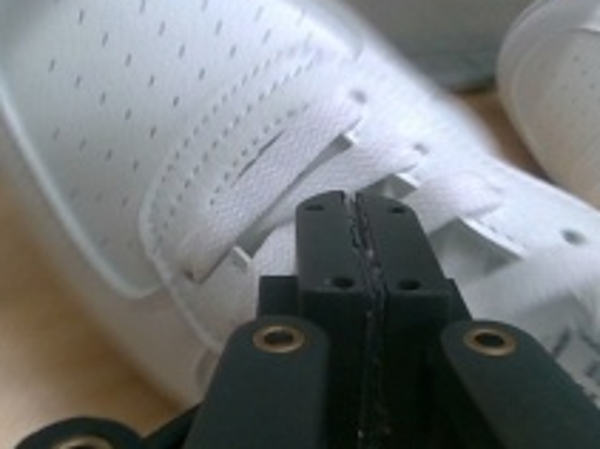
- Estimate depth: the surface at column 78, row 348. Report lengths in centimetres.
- 18.1 cm
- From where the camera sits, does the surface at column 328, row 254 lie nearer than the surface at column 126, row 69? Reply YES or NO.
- YES
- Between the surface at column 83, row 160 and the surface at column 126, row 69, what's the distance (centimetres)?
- 2.5 cm
